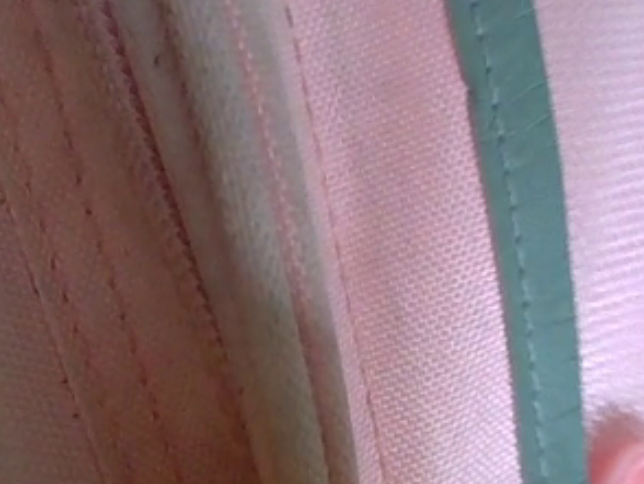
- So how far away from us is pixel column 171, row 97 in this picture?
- 74 millimetres.
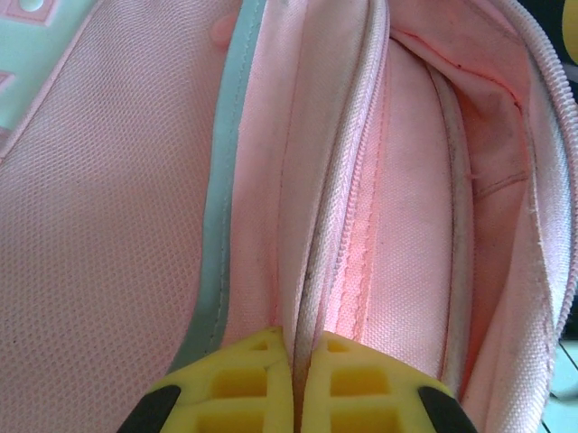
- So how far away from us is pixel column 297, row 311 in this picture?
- 81 millimetres.
